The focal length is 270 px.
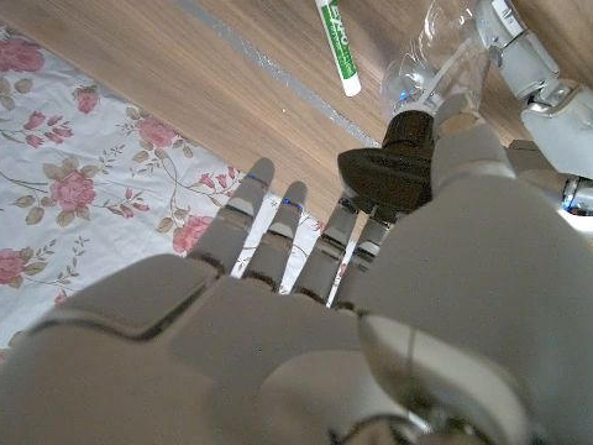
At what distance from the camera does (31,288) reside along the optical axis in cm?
42.8

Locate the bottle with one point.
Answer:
(428, 61)

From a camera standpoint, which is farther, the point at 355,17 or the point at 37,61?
the point at 37,61

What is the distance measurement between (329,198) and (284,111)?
185 mm

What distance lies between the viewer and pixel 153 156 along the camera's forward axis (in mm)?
529

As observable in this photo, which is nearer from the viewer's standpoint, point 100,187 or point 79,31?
point 79,31

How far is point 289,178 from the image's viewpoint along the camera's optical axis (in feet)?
1.687

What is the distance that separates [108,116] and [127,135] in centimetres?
3.9

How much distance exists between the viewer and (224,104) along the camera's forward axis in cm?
41.8

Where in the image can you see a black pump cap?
[392,176]

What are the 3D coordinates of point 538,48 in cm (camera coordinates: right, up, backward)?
(14.5, 9.6, -15.2)

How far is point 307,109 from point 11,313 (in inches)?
18.64

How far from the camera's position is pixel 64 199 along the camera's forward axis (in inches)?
18.39

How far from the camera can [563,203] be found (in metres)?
0.192

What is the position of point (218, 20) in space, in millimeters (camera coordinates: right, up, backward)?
(-82, 200, -313)

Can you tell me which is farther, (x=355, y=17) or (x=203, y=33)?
(x=203, y=33)

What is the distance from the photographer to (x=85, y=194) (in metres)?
0.479

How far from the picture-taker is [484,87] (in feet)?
0.813

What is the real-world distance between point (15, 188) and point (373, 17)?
53.2cm
